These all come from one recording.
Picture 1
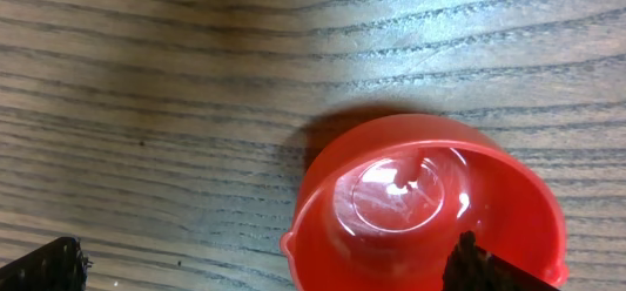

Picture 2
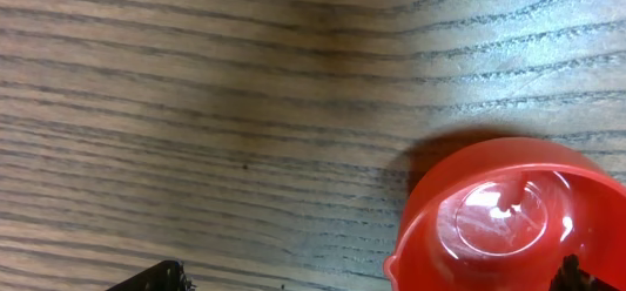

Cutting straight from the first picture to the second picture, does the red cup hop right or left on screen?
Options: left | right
right
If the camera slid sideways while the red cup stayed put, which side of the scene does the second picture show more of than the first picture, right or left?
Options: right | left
left
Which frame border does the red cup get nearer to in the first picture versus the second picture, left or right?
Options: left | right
left
